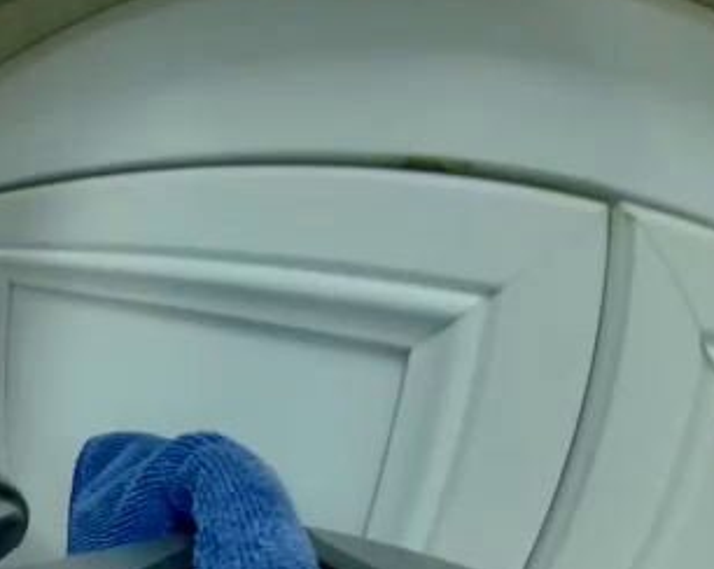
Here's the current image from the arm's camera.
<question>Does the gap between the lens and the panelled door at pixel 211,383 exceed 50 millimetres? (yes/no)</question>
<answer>yes</answer>
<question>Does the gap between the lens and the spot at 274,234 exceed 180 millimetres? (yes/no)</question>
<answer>no</answer>
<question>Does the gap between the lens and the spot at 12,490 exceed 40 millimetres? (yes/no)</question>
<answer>yes</answer>
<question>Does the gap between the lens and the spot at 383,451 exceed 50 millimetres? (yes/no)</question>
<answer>yes</answer>
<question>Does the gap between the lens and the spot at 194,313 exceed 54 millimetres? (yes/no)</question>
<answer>yes</answer>
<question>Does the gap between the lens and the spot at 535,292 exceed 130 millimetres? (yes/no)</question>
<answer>no</answer>
